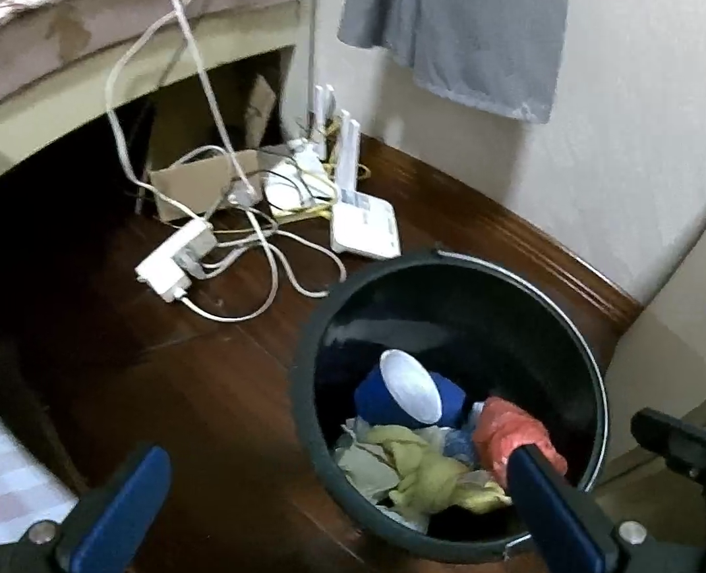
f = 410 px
i need the depth for the spot at pixel (239,416) Answer: 18.6 in
Which one's nearer, the spot at pixel (135,353) or the spot at pixel (486,132)? Answer: The spot at pixel (135,353)
Which one is closer up, the spot at pixel (327,330) or the spot at pixel (271,274)? Answer: The spot at pixel (327,330)
How much distance separates the camera from the spot at pixel (667,430)? Answer: 4.5 in
What is the depth value of the spot at pixel (549,381)? Answer: 13.1 in
